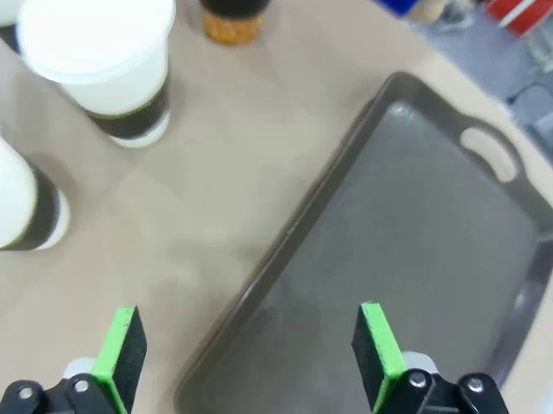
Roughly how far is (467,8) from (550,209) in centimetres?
179.3

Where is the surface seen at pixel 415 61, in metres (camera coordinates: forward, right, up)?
(0.391, 0.159, 0.165)

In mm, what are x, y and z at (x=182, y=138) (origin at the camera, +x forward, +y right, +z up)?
(327, -83, 61)

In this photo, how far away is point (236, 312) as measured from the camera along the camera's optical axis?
0.290 m

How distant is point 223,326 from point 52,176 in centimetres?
20.2

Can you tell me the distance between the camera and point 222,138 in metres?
0.333

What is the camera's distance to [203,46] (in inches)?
13.62

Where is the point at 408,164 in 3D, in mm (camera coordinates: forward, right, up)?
(361, 132, 42)

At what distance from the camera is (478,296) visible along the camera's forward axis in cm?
35.4

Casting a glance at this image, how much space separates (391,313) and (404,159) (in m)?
0.150

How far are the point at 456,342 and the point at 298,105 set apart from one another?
28.6 cm

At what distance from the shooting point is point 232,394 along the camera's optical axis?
0.295 m

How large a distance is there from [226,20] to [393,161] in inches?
8.07

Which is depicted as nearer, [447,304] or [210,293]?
[210,293]

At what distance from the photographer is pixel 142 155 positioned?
0.318 meters

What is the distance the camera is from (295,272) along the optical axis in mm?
323

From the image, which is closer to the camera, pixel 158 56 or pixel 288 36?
pixel 158 56

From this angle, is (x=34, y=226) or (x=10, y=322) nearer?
(x=34, y=226)

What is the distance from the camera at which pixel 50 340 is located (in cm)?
27.7

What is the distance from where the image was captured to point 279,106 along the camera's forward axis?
0.349m

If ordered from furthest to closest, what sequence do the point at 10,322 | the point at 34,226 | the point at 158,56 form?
the point at 10,322
the point at 34,226
the point at 158,56

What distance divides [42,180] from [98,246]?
85mm

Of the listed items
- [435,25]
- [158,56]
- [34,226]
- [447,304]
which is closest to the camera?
[158,56]
